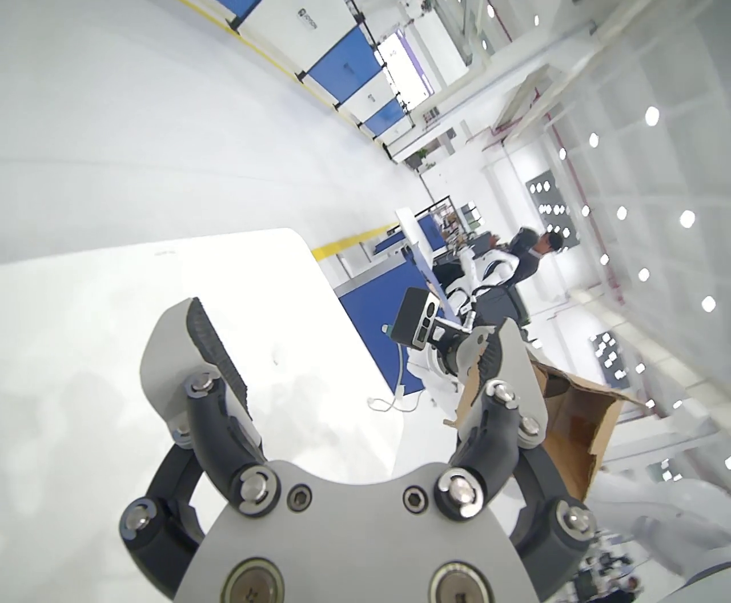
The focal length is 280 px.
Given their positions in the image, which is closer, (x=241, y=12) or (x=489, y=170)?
(x=241, y=12)

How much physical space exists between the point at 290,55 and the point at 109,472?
4.486m

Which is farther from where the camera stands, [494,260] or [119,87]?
[494,260]

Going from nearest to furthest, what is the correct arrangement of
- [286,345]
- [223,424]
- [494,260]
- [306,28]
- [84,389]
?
[223,424]
[84,389]
[286,345]
[494,260]
[306,28]

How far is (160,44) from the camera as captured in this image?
5.164 ft

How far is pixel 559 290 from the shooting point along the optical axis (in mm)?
6437

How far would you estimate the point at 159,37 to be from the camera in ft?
5.214

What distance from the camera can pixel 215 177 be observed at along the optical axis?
5.067ft

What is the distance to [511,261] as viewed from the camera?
2.251 metres

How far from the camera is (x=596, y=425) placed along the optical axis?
0.169 m

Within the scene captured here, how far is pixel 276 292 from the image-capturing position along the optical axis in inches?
20.76

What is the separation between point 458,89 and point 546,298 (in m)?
5.005

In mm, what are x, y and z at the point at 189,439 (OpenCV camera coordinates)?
(-51, 40, 81)

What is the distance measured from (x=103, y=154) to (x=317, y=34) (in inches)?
135.33

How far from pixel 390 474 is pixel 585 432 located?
19.94 inches

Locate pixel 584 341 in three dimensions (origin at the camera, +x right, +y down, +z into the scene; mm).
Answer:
(5192, 726, 5994)

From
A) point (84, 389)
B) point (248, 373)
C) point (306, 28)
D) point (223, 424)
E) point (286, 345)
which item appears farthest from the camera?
point (306, 28)

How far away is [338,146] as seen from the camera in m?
3.851

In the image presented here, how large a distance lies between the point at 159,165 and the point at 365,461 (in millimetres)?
1554

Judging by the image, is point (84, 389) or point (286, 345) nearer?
point (84, 389)

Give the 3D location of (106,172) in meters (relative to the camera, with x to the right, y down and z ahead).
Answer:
(-0.996, -0.545, 1.022)

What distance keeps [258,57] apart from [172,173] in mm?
2577

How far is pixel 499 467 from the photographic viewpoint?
0.217 ft
